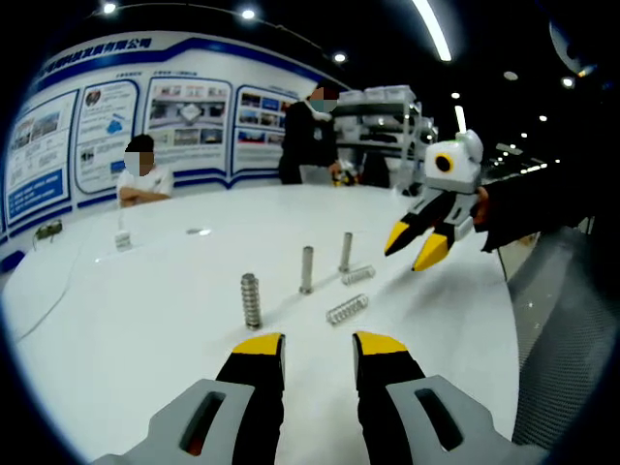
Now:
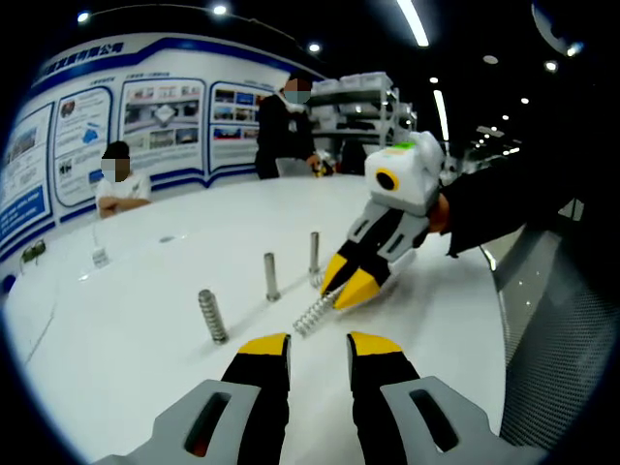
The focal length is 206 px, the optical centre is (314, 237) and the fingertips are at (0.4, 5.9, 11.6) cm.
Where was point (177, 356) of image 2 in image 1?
[206, 341]
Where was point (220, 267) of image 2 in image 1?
[251, 260]
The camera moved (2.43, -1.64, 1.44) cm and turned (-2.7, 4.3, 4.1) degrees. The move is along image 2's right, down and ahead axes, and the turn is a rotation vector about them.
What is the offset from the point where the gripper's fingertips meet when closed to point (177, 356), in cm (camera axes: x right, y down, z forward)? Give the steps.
Same point in image 1: (206, 341)
Lens distortion: too large to triangulate
Depth by eye ≈ 13.6 cm
Right of the camera ≈ -12.8 cm
Down from the camera ≈ 11.1 cm
From the fingertips = (right, down, depth) − fingertips = (-12.8, 11.1, 13.6) − (0.4, 5.9, 11.6) = (-13.2, 5.2, 2.0) cm
Would closing now pinch that exact spot? no
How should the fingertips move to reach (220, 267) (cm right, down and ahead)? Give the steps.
Same point in image 1: (251, 260)
Lens distortion: too large to triangulate
Depth by eye ≈ 28.8 cm
Right of the camera ≈ -14.3 cm
Down from the camera ≈ 4.6 cm
From the fingertips = (right, down, depth) − fingertips = (-14.3, 4.6, 28.8) − (0.4, 5.9, 11.6) = (-14.7, -1.3, 17.2) cm
Would closing now pinch that exact spot? no
